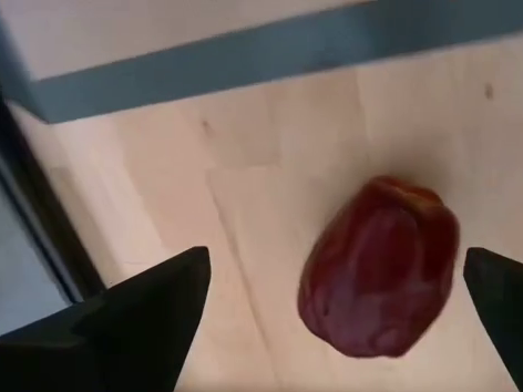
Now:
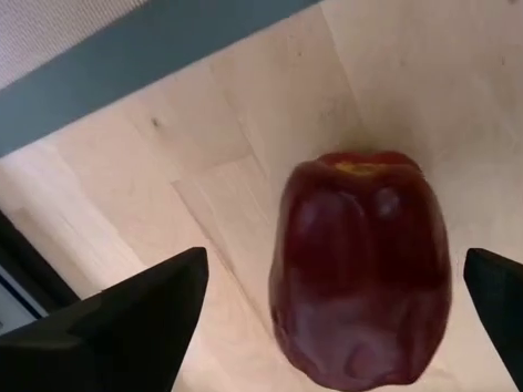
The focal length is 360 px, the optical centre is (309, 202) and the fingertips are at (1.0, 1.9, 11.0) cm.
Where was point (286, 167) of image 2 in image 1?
[304, 177]
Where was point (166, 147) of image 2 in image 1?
[209, 144]
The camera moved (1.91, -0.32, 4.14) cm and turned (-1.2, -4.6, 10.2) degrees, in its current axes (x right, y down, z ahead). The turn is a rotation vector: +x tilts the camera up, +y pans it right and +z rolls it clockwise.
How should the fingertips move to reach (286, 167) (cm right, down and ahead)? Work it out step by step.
Match in image 1: (304, 177)
Lens distortion: small
Without the rotation = (304, 177) rotated by (1.2, 4.6, -10.2) degrees = (328, 168)
Shift in x = 328 - 286 = 42 px
Pixels from centre = 328 - 309 = 19 px
Depth = (focal length * move right - pixels from centre * move ahead) / shift = (360 * 1.91 - 19 * 4.14) / 42 = (687.6 - 78.66) / 42 = 608.94 / 42 = 14.5 cm
Right of the camera = (x - centre x) * depth / focal length = (286 - 309) * 14.5 / 360 = -0.9 cm
Down from the camera = (y - centre y) * depth / focal length = (167 - 202) * 14.5 / 360 = -1.4 cm
Offset = (right, down, depth) - fingertips = (-0.9, -1.4, 14.5) - (1.0, 1.9, 11.0) = (-1.9, -3.3, 3.5) cm
If I closed now, would that point be between the fingertips? no
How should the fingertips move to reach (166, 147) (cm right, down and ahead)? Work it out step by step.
Match in image 1: (209, 144)
Lens distortion: small
Without the rotation = (209, 144) rotated by (1.2, 4.6, -10.2) degrees = (230, 153)
Shift in x = 230 - 166 = 64 px
Pixels from centre = 230 - 309 = -79 px
Depth = (focal length * move right - pixels from centre * move ahead) / shift = (360 * 1.91 - (-79) * 4.14) / 64 = (687.6 - (-327.06)) / 64 = 1014.66 / 64 = 15.9 cm
Right of the camera = (x - centre x) * depth / focal length = (166 - 309) * 15.9 / 360 = -6.3 cm
Down from the camera = (y - centre y) * depth / focal length = (147 - 202) * 15.9 / 360 = -2.4 cm
Offset = (right, down, depth) - fingertips = (-6.3, -2.4, 15.9) - (1.0, 1.9, 11.0) = (-7.3, -4.3, 4.9) cm
If I closed now, would that point be between the fingertips? no
